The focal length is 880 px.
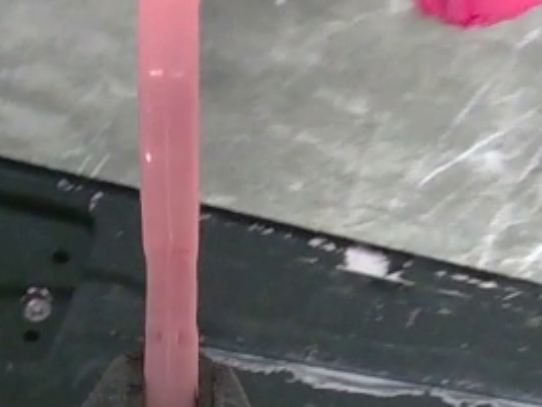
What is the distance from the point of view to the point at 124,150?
30.9 centimetres

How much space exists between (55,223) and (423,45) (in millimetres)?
144

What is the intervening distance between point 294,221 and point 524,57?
0.103 metres

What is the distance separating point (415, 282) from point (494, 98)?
87 millimetres

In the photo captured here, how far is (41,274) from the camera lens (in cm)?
32.2

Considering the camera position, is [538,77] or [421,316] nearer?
[538,77]

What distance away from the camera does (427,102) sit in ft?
1.073

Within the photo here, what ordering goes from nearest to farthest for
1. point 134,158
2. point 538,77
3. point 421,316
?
point 134,158
point 538,77
point 421,316

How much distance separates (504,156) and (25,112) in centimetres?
18.3

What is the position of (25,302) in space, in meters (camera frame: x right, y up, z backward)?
(-0.094, -0.038, -0.327)

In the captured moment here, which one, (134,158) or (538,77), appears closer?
(134,158)

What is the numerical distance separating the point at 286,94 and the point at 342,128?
0.089 ft

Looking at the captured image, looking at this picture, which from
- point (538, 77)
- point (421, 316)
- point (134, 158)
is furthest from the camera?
point (421, 316)

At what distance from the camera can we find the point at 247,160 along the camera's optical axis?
0.324 m

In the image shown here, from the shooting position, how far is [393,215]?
1.160 ft

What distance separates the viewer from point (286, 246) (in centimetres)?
34.8

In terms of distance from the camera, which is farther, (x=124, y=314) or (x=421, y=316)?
(x=421, y=316)

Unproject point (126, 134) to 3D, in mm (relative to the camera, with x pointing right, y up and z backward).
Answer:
(-51, 24, -305)

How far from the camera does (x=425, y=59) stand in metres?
0.316

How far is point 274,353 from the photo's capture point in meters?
0.380

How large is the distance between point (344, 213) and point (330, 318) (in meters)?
0.054

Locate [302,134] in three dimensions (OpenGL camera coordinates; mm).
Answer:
(11, 24, -322)

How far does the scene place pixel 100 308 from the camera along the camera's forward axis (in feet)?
1.126
